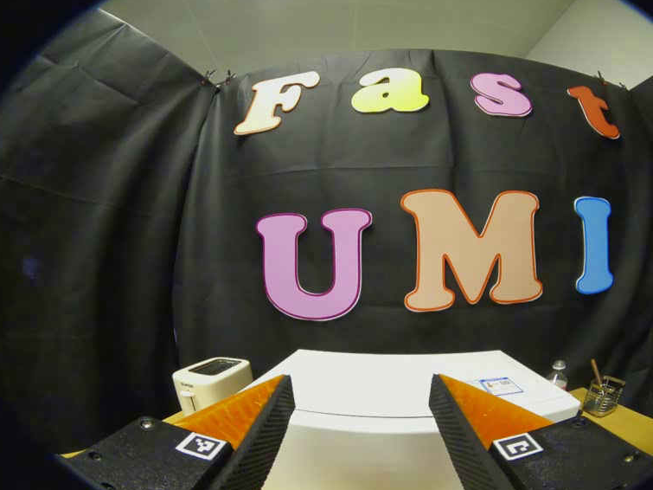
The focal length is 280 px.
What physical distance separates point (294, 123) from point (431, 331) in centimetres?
76.6

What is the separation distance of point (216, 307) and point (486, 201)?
790mm

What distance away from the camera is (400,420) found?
21.6 cm

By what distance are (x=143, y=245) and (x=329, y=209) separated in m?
0.55

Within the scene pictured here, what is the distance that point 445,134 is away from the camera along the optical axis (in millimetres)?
620

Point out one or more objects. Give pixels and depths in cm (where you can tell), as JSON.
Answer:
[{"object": "microwave", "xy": [371, 425], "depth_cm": 21.0}, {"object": "white toaster", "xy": [211, 380], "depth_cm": 48.8}, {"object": "small bottle", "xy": [559, 373]}, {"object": "wire cup", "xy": [603, 396]}]

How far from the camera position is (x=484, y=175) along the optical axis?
0.57m

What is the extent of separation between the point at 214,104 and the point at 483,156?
1.03 metres

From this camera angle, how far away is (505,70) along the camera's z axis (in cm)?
60.1

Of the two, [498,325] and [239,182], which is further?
[239,182]

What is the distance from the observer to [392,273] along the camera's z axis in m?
0.60

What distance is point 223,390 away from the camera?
0.51 metres

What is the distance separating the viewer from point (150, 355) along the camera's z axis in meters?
0.63

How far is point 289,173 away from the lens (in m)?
0.74

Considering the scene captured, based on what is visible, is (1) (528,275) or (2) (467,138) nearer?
(1) (528,275)

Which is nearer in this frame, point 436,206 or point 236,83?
point 436,206

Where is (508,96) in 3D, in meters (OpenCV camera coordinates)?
(0.513, -0.516, 0.577)

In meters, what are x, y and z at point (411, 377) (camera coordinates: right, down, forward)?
(0.116, 0.213, 0.338)
